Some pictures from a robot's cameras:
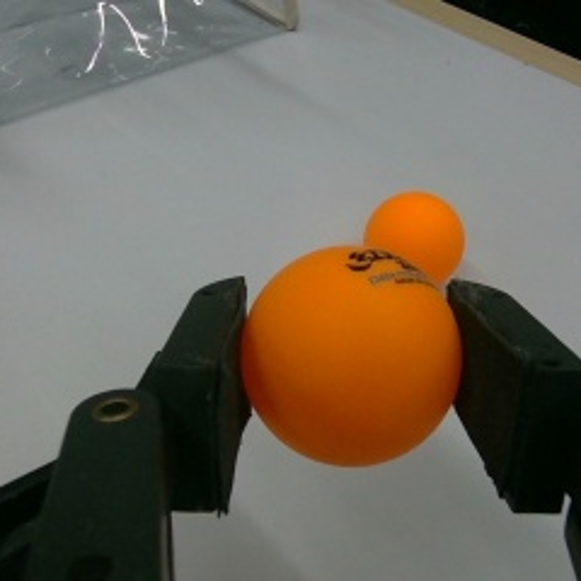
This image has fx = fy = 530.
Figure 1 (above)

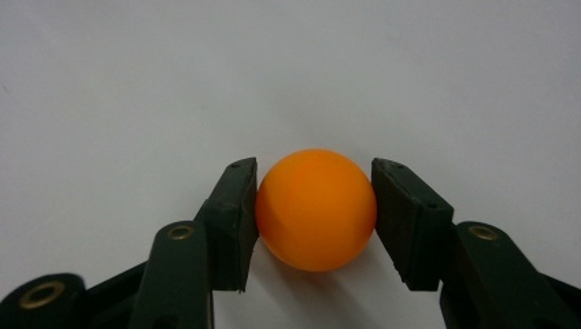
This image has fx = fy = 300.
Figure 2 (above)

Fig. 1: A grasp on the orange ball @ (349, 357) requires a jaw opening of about 3.5 centimeters.
